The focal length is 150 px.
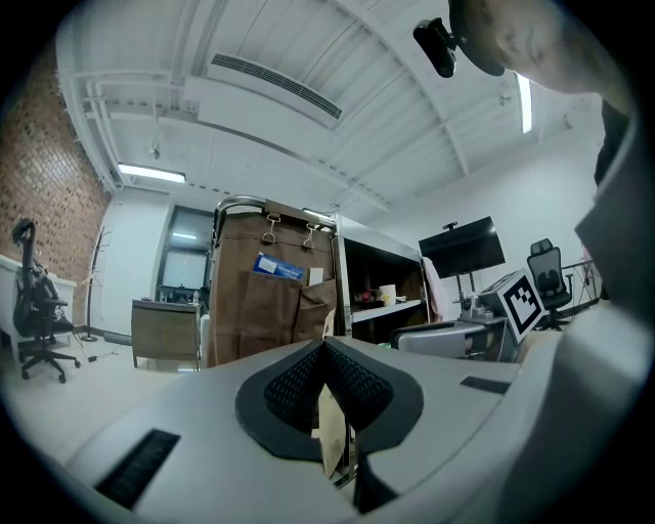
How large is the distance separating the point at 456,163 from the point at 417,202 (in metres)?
1.225

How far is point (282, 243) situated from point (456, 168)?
385.4cm

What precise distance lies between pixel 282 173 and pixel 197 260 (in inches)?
92.14

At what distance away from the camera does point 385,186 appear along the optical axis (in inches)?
118.55

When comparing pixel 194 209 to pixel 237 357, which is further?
pixel 194 209

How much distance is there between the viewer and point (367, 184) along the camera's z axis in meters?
2.970

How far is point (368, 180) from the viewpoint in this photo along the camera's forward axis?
112.20 inches

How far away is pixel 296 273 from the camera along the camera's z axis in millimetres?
301

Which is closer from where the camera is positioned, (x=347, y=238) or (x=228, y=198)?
(x=228, y=198)

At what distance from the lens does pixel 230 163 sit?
1.874 meters

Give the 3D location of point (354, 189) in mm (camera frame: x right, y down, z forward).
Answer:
(559, -1400, 2857)

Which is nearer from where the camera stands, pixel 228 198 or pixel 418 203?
pixel 228 198

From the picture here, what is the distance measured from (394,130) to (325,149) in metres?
1.081

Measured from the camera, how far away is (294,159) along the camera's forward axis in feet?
6.651

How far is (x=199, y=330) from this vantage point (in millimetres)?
1394

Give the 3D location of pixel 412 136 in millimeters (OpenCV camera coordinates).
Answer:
(1343, -1928, 1822)

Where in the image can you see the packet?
[332, 442]

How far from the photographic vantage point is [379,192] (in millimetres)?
3210
